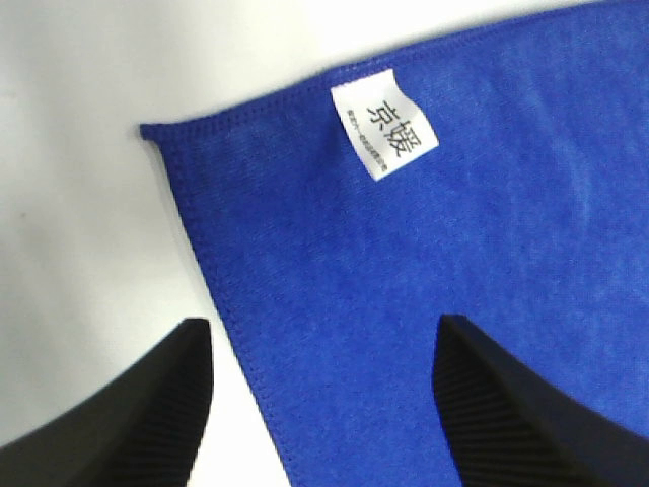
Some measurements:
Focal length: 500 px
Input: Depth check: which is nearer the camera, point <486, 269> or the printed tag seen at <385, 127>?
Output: printed tag seen at <385, 127>
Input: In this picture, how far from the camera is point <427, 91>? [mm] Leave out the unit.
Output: 185
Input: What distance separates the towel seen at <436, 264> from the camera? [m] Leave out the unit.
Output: 0.204
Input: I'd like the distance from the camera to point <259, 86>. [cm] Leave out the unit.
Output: 16.0
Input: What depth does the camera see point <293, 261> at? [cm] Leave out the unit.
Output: 17.6
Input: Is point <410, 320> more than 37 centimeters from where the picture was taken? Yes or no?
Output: No
